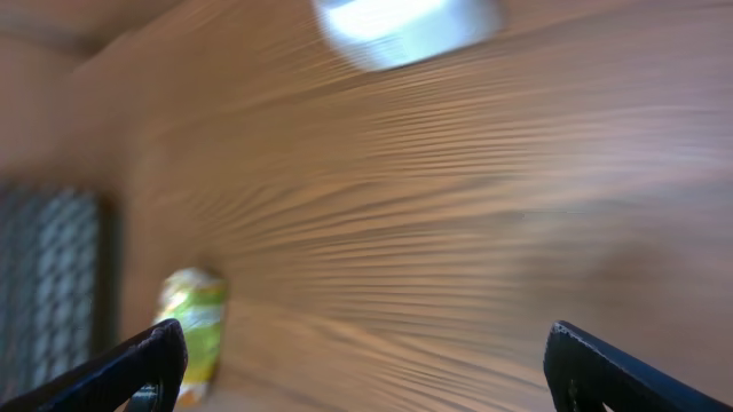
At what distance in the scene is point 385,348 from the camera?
11.51 inches

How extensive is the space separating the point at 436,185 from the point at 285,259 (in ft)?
0.56

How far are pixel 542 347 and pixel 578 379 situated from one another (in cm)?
17.0

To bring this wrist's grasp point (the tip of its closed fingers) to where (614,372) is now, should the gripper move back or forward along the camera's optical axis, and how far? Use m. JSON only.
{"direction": "back", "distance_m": 0.026}

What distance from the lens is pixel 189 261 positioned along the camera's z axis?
0.46 metres

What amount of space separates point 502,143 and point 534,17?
0.08 m

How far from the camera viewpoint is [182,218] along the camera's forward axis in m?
0.47

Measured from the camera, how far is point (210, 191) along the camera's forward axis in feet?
1.44

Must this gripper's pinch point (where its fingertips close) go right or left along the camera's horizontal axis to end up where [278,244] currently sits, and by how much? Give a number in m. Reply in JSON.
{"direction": "left", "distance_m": 0.083}

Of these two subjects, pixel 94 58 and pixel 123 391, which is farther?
pixel 94 58

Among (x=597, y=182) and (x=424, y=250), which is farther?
(x=424, y=250)

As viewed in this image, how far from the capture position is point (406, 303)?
284mm

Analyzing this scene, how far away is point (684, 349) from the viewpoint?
0.628 ft

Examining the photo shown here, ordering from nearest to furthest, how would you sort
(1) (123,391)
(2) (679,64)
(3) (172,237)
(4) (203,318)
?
(1) (123,391), (2) (679,64), (4) (203,318), (3) (172,237)

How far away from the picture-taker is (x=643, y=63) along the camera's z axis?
20.7 centimetres

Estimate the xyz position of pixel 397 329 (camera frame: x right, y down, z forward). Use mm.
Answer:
(27, 96, 287)

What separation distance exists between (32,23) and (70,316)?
20.68 inches

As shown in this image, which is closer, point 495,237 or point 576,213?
point 576,213

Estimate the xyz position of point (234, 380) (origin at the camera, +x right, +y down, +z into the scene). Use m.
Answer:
(-0.138, 0.189, 0.395)

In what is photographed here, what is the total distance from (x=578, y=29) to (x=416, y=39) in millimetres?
103

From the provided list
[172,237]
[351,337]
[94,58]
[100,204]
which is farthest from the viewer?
[94,58]

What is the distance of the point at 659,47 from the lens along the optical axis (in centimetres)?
20.4

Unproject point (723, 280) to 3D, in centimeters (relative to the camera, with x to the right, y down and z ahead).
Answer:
(18.0, 3.8, 18.4)

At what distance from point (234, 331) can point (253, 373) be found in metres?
0.05

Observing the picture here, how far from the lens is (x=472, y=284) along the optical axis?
0.839 feet

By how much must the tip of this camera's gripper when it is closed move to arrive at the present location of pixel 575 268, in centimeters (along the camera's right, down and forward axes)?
(12.7, 0.3, 12.6)

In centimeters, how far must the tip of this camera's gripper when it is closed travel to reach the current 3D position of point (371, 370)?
22.6
